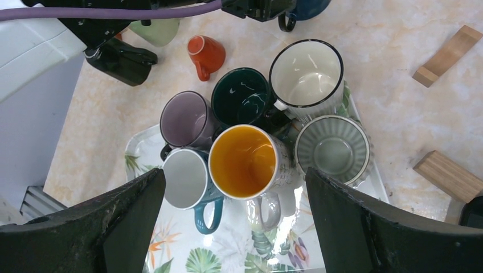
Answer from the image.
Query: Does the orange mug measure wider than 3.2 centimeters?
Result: Yes
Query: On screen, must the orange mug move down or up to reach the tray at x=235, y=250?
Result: Down
